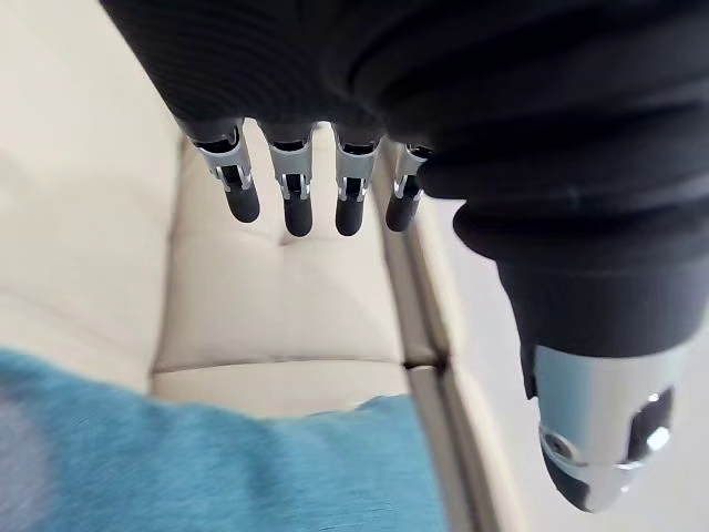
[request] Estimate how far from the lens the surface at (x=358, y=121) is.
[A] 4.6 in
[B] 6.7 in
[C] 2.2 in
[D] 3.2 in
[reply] D
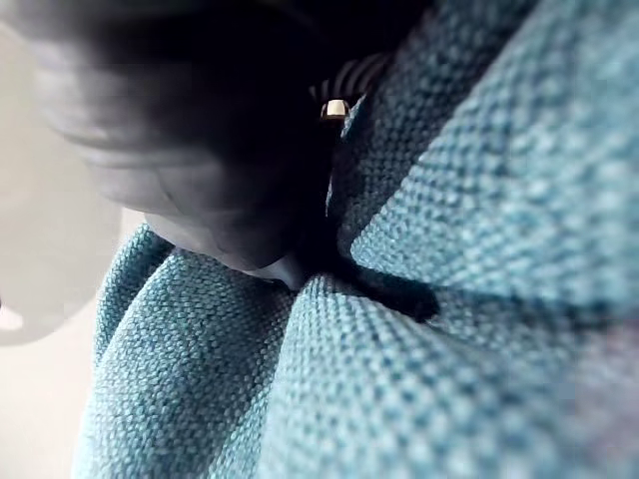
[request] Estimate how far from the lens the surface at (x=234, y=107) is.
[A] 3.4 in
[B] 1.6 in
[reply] B
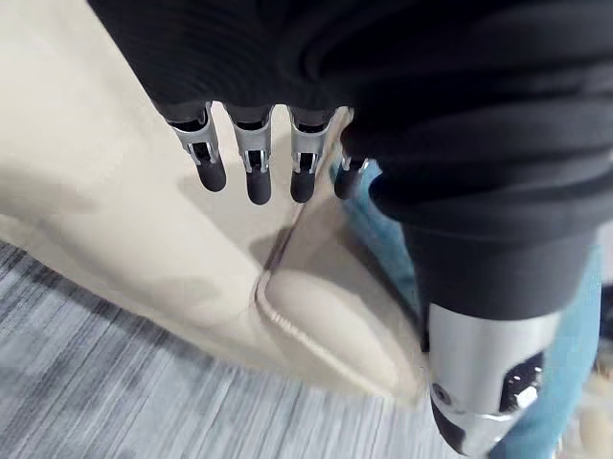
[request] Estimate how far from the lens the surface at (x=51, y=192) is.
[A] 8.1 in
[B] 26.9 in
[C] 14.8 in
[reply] A
